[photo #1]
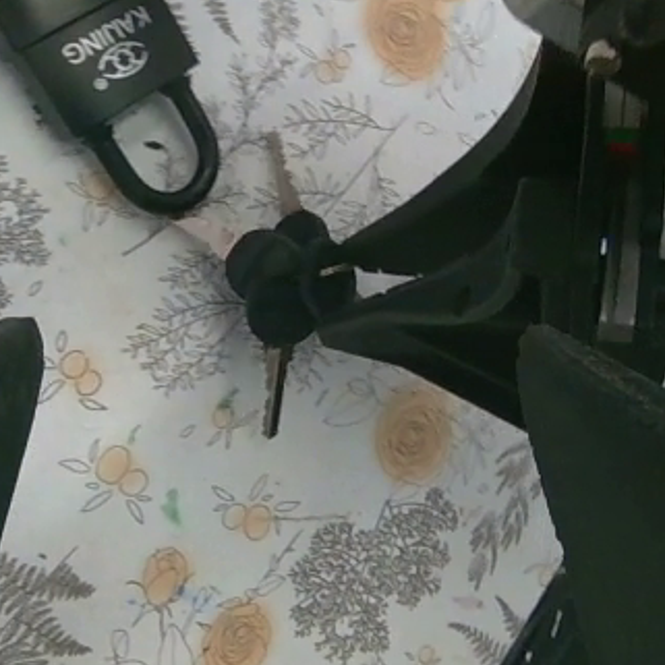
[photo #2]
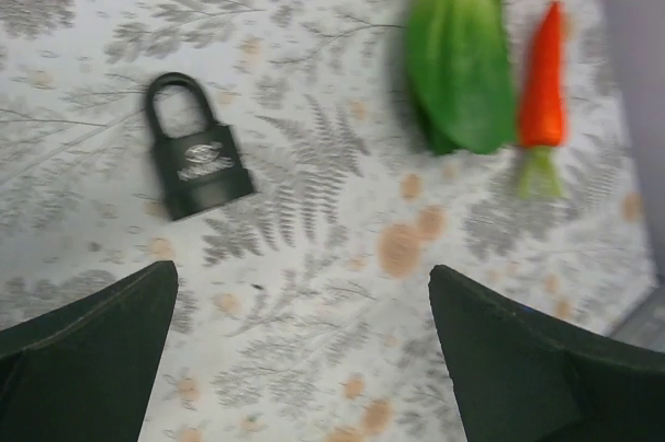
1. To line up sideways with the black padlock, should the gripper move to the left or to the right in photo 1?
Left
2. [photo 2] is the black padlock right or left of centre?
Left
